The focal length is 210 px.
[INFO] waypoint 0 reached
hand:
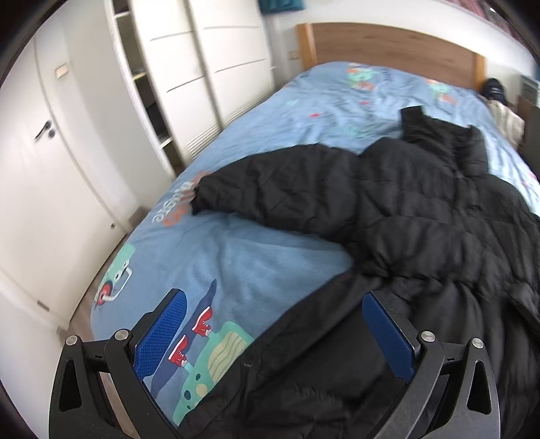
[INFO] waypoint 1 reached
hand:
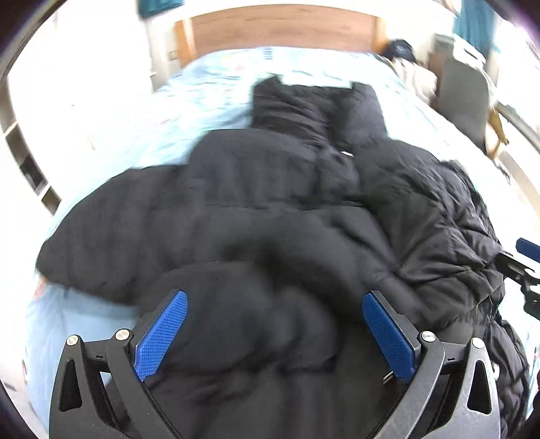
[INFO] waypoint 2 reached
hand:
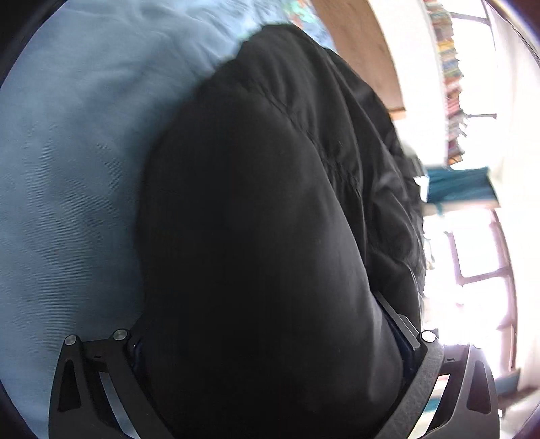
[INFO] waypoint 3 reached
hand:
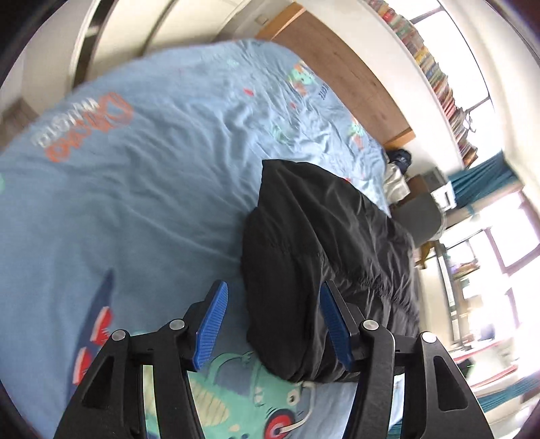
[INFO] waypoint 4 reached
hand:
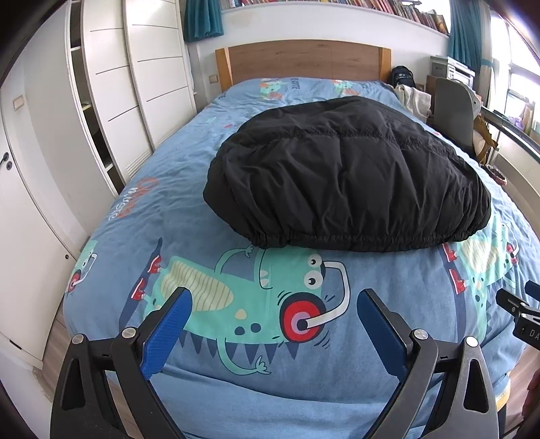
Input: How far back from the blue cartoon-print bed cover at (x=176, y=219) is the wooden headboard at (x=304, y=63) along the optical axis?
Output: It's 36.3 inches deeper.
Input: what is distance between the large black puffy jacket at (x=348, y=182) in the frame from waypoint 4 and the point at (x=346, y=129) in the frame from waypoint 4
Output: Around 4.3 inches, point to point.
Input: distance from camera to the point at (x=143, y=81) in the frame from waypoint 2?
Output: About 3.5 inches from the camera.
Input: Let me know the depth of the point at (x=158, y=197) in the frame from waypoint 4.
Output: I'd estimate 19.8 inches.
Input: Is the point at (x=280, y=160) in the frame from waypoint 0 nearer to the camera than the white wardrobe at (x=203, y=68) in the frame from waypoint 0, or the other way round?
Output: The point at (x=280, y=160) in the frame from waypoint 0.
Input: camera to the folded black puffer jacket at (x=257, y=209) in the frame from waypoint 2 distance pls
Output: Roughly 2.8 inches from the viewpoint.
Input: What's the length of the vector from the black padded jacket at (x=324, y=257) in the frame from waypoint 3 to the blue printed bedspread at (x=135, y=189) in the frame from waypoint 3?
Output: The distance is about 11.0 inches.
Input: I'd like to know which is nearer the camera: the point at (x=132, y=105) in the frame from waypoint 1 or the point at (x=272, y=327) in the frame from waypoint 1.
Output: The point at (x=272, y=327) in the frame from waypoint 1 is nearer the lens.
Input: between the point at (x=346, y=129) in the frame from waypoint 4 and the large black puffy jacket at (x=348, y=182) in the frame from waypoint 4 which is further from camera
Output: The point at (x=346, y=129) in the frame from waypoint 4, I'd say.
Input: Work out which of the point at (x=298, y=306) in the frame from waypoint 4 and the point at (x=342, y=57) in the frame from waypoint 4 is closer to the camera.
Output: The point at (x=298, y=306) in the frame from waypoint 4, I think.
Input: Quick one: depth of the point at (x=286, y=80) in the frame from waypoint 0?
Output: 59.6 inches.
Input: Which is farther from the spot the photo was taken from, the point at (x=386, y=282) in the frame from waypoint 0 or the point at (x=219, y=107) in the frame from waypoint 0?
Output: I think the point at (x=219, y=107) in the frame from waypoint 0.
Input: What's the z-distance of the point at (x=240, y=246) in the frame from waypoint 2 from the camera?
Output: I'd say 2.8 inches.
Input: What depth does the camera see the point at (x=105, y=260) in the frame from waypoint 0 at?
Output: Roughly 42.3 inches from the viewpoint.
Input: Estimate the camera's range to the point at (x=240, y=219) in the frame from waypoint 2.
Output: Roughly 2.8 inches from the viewpoint.
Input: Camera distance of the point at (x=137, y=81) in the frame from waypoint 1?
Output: Estimated at 36.4 inches.
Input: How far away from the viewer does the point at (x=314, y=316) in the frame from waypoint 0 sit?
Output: I'd estimate 7.9 inches.
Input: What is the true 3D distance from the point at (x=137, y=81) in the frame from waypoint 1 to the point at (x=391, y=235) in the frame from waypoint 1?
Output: The distance is about 64.9 inches.
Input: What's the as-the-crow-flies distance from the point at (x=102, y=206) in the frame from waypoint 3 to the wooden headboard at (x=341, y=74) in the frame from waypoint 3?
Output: I'd say 68.9 inches.
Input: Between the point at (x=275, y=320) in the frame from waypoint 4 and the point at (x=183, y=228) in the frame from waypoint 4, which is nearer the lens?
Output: The point at (x=275, y=320) in the frame from waypoint 4 is the nearer one.
